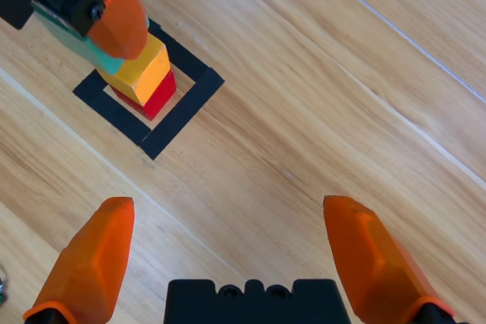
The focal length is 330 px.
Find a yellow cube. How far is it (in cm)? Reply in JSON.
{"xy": [138, 77], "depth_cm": 23.3}
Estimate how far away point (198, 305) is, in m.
0.078
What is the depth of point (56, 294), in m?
0.085
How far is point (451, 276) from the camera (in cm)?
30.7
